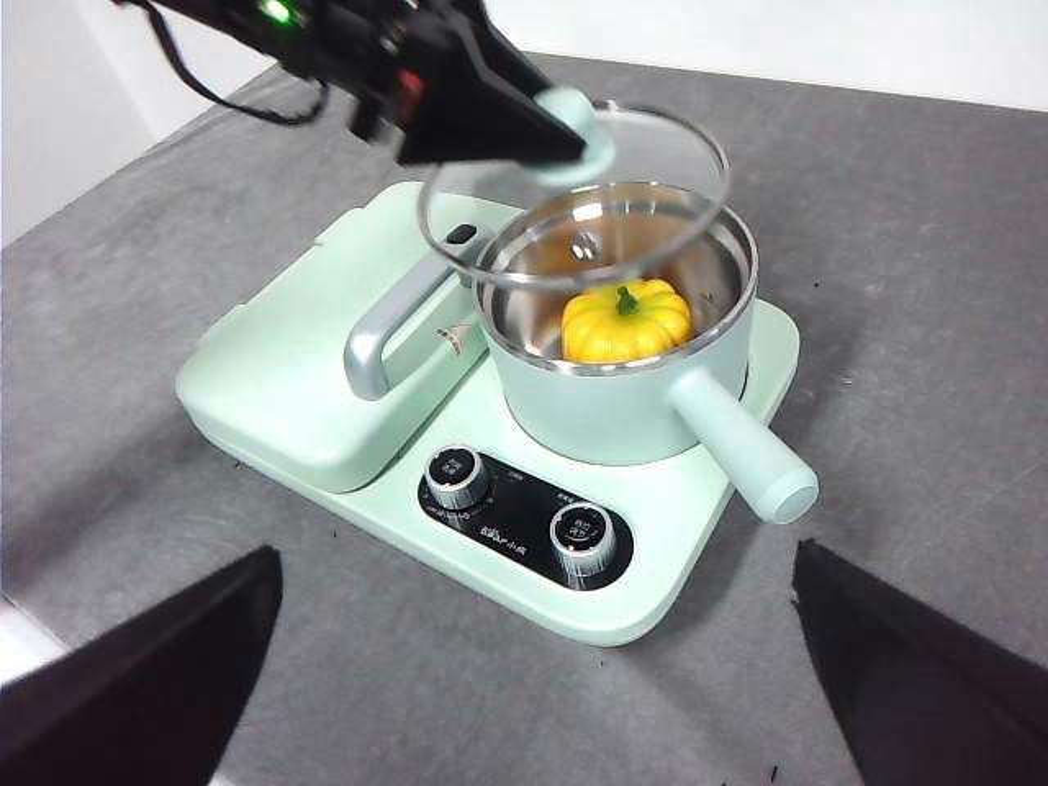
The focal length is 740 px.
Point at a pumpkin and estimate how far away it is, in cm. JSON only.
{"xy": [626, 320], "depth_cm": 42.3}
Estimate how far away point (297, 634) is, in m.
0.446
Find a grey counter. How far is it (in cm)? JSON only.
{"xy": [919, 246], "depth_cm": 57.2}
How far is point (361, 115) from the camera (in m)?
0.336
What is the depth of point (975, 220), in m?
0.580
